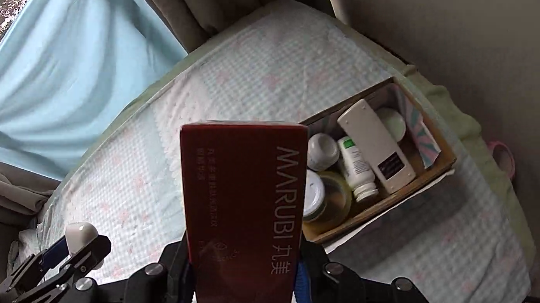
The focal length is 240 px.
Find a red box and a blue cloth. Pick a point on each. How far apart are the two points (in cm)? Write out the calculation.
Red box: pixel (244, 172), depth ≈ 8.1 cm
Blue cloth: pixel (86, 44), depth ≈ 72.6 cm
Gap across the image ≈ 79.3 cm
Depth gap = 72.6 - 8.1 = 64.5 cm
Straight-line distance = √(gap across the image² + depth gap²) = √(79.3² + 64.5²) = 102.2 cm
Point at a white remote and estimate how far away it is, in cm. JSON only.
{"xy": [361, 123], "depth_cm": 33.0}
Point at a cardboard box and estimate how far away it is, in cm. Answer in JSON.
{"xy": [382, 94], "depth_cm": 33.7}
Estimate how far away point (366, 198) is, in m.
0.335
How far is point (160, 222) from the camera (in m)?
0.545
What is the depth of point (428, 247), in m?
0.276
